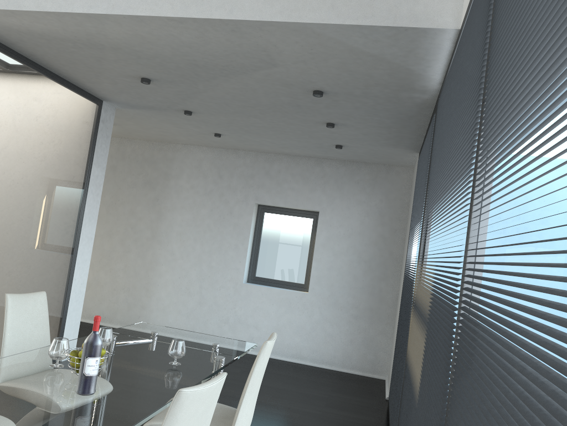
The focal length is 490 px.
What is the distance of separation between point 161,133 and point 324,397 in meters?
3.81

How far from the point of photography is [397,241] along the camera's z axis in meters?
6.29

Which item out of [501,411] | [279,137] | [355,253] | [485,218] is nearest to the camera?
[501,411]

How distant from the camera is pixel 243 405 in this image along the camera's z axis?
8.37ft

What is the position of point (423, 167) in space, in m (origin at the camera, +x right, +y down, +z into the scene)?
(1.18, -0.38, 4.13)

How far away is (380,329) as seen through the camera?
20.4ft

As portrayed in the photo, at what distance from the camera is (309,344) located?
639 centimetres

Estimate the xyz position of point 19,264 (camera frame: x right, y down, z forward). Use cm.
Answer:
(-228, 44, 424)

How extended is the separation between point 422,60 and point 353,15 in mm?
584

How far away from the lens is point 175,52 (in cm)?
343

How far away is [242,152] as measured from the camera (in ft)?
22.4

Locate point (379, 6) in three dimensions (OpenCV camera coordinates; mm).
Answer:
(514, -1103, 2625)

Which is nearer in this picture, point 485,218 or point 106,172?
point 485,218

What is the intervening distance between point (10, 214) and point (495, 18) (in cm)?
395

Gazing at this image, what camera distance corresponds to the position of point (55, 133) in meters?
4.48

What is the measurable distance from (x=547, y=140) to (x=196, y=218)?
6.28 metres

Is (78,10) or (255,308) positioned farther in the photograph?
(255,308)

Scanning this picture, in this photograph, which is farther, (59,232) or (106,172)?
(106,172)

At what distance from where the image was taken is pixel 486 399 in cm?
99

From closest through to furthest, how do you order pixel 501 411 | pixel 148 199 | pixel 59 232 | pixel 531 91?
1. pixel 501 411
2. pixel 531 91
3. pixel 59 232
4. pixel 148 199

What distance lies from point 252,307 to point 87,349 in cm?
460

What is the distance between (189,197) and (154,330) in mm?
3532

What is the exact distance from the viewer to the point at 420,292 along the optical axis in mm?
2904
